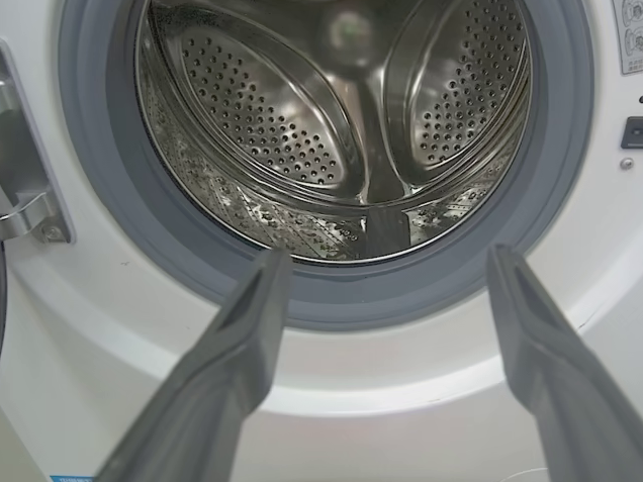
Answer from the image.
Q: I'd like to know which is nearer the camera: the point at (315, 168) or the point at (547, 177).
A: the point at (547, 177)
B: the point at (315, 168)
A: A
Q: Can you see whether the point at (107, 348) or the point at (416, 114) is farther from the camera?
A: the point at (107, 348)
B: the point at (416, 114)
A: B
Q: whats closer to the camera the point at (473, 457) or the point at (501, 207)
A: the point at (501, 207)
B: the point at (473, 457)
A: A
Q: From the camera, how far is the point at (43, 133)?
A: 24.2 in
B: 13.7 in
C: 7.7 in
D: 4.4 in
A: B
Q: If I drew a straight line from the point at (473, 457) to the point at (416, 114), how long would it be?
A: 9.5 in
B: 20.0 in
C: 42.3 in
D: 4.5 in
A: B
